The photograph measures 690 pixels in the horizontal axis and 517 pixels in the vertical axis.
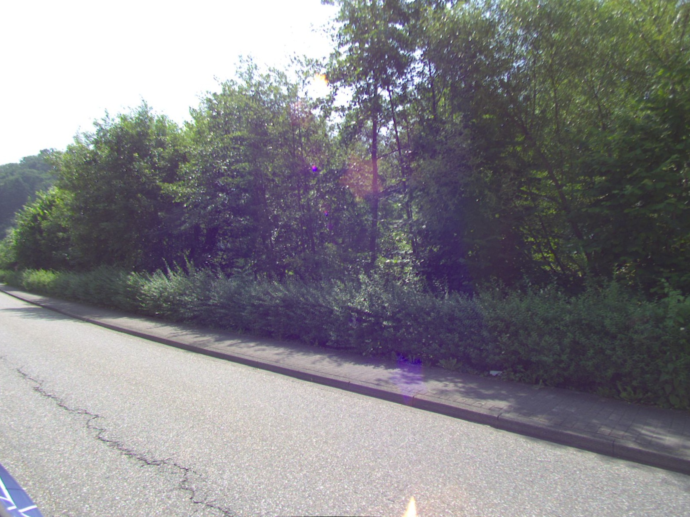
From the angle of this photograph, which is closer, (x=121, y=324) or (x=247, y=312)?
(x=247, y=312)

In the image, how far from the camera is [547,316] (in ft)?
18.3

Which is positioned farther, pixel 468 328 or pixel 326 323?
pixel 326 323

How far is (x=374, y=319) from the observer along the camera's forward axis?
7294mm

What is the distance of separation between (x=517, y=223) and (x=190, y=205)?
11.4 metres

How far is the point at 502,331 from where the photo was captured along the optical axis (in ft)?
19.5

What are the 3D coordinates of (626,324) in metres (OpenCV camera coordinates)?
(3.20, 0.73, 4.97)

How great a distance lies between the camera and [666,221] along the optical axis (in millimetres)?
6681

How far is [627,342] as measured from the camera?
4.98m

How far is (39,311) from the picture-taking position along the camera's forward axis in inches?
753

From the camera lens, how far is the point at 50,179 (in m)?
22.9

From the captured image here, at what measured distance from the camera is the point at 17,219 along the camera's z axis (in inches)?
1514

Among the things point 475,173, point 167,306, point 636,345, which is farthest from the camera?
point 167,306

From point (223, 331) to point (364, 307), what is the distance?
473cm

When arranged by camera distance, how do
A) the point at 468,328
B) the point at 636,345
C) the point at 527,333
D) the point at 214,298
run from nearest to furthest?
the point at 636,345 → the point at 527,333 → the point at 468,328 → the point at 214,298

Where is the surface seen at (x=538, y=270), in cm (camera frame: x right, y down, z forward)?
(398, 25, 895)

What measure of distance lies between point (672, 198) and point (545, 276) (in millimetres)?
2968

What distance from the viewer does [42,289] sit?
85.8 ft

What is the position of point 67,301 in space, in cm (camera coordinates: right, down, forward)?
(-1420, 214, 2164)

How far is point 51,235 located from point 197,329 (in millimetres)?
30672

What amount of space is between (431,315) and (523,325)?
1436mm

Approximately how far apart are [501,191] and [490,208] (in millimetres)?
505
